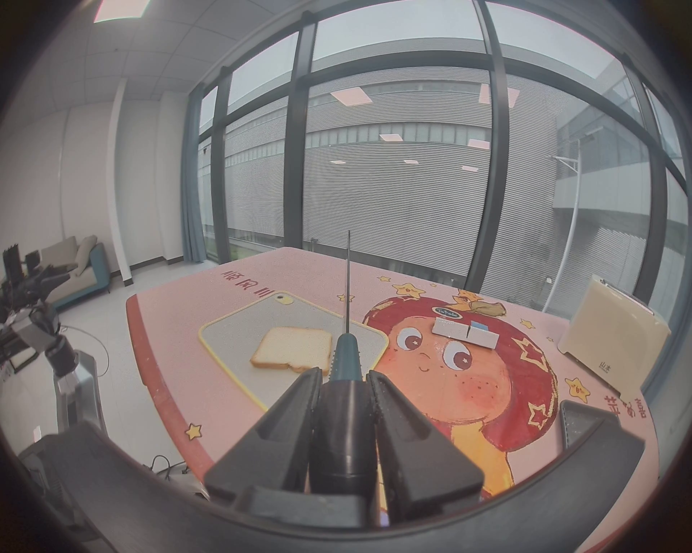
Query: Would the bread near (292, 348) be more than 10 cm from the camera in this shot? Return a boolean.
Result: true
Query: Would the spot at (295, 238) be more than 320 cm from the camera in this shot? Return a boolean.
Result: false
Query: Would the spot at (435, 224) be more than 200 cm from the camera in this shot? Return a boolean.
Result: false
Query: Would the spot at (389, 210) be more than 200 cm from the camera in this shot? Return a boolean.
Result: false
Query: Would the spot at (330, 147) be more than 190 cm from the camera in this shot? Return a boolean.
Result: false
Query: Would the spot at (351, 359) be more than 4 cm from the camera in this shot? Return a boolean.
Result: true
